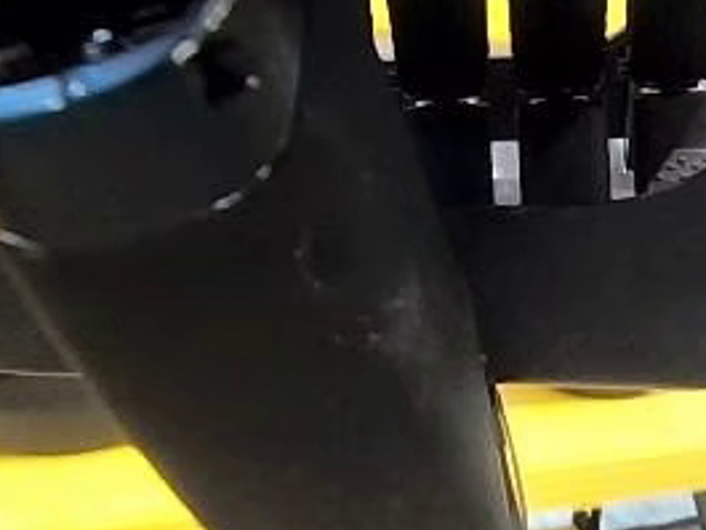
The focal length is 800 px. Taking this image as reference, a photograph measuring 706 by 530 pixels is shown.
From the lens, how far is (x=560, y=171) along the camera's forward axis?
0.11 metres

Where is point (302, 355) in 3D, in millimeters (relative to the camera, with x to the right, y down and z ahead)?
(-4, 7, 67)

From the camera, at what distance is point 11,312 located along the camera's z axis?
11.6 centimetres

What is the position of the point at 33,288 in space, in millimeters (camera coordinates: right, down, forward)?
(-24, 2, 65)

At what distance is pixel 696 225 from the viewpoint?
86 millimetres

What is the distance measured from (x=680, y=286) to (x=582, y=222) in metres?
0.01

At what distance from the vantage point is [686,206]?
8.6 centimetres

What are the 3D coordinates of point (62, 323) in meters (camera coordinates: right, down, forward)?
(-0.022, 0.004, 0.066)

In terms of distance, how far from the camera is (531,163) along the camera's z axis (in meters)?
0.11

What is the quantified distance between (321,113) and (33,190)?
20 mm

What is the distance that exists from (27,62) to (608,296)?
2.50 inches

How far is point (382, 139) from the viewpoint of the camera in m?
0.06

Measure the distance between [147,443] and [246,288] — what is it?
0.066 ft

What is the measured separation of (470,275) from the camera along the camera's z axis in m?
0.09

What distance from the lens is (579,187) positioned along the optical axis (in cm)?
10.9

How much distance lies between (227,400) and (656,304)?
51 millimetres

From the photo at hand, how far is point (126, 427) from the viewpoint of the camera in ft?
0.24
